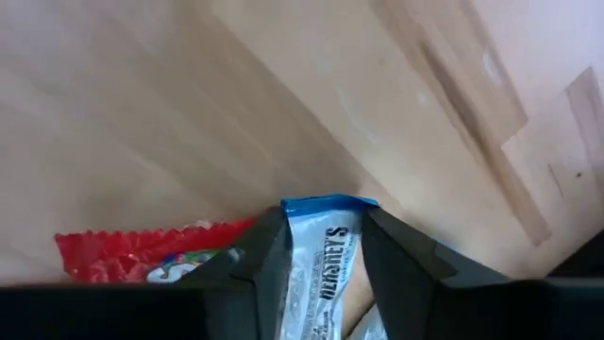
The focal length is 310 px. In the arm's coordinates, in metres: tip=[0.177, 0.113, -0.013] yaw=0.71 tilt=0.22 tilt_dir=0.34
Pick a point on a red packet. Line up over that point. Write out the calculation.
Red packet: pixel (142, 255)
Going straight down, the gripper lands at: (330, 220)
Offset right in the image: about -0.059 m
Offset up in the image: about 0.006 m (as if seen from straight overhead; perspective puts the point's pixel below the landing spot)
Image right, in the arm's axes = (cos(yaw), sin(yaw)) = (cos(0.71), sin(0.71)) = (0.758, 0.652)
Image up, in the arm's axes = (-sin(yaw), cos(yaw)) = (-0.652, 0.758)
Move = offset right * image right + offset up * image up = -0.059 * (0.758, 0.652) + 0.006 * (-0.652, 0.758) = (-0.049, -0.034) m
Target = tip + move = (0.177, 0.113) + (-0.049, -0.034) = (0.128, 0.079) m
Distance to move = sqrt((-0.049)^2 + (-0.034)^2) = 0.060 m
Lined up to begin with (within 0.02 m)? 0.060 >= 0.02, so no
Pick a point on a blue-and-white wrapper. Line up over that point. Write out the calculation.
Blue-and-white wrapper: pixel (324, 260)
Going straight down, the gripper lands at: (330, 220)
Offset right in the image: about -0.006 m
Offset up in the image: about -0.005 m
Image right, in the arm's axes = (cos(yaw), sin(yaw)) = (cos(0.71), sin(0.71)) = (0.758, 0.652)
Image up, in the arm's axes = (-sin(yaw), cos(yaw)) = (-0.652, 0.758)
Move = offset right * image right + offset up * image up = -0.006 * (0.758, 0.652) + (-0.005) * (-0.652, 0.758) = (-0.001, -0.008) m
Target = tip + move = (0.177, 0.113) + (-0.001, -0.008) = (0.176, 0.105) m
Distance to move = sqrt((-0.001)^2 + (-0.008)^2) = 0.008 m
Lined up to begin with (within 0.02 m)? 0.008 < 0.02, so yes
